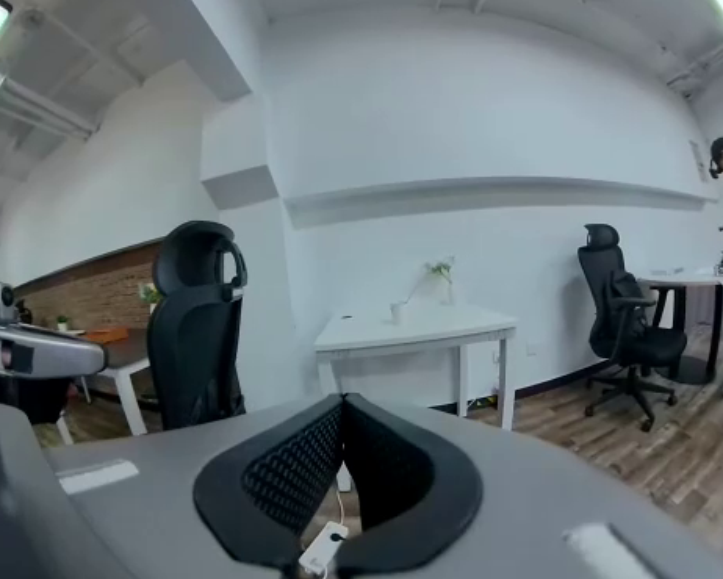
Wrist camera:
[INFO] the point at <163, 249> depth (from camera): 37cm
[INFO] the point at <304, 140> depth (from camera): 124cm
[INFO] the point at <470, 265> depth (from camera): 143cm
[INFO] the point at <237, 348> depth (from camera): 73cm
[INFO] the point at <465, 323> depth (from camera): 94cm
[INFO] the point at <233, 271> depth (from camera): 127cm
